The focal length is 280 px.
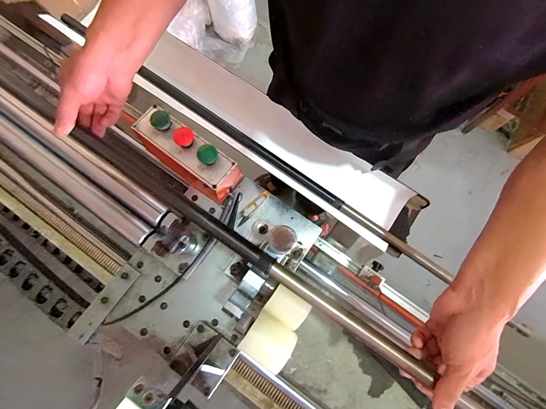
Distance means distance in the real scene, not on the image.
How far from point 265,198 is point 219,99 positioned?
1.364 ft

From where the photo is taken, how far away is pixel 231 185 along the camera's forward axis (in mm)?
623

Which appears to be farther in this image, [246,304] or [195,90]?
[195,90]

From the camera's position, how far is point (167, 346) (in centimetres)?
56.6

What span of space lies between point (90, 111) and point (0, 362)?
1.808m

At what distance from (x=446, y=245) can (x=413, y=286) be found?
38.8 cm

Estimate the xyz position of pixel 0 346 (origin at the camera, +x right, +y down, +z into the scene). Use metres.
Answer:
(-1.415, 0.744, 1.485)

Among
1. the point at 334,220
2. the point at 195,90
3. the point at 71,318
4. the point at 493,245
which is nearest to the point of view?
the point at 493,245

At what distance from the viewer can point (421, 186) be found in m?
1.745

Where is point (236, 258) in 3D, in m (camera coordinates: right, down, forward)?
(-0.077, 0.116, 0.596)

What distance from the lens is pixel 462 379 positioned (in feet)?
0.972

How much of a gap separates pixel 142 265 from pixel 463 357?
1.892 ft

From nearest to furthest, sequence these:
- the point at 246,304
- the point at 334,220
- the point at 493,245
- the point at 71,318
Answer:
the point at 493,245 → the point at 246,304 → the point at 71,318 → the point at 334,220

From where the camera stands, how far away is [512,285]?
29.5 centimetres

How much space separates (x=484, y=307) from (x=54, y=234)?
2.844 feet

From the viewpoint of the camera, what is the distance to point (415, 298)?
1326mm

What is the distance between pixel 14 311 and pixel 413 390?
198.1 centimetres

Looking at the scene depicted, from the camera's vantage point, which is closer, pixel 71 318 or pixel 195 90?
pixel 71 318

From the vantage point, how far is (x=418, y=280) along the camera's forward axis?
53.78 inches

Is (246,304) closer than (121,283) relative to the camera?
Yes

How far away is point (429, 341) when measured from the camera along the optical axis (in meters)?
0.368

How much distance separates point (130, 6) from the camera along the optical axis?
1.201 feet

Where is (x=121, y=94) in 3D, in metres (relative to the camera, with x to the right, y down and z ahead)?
(-0.228, -0.166, 0.432)
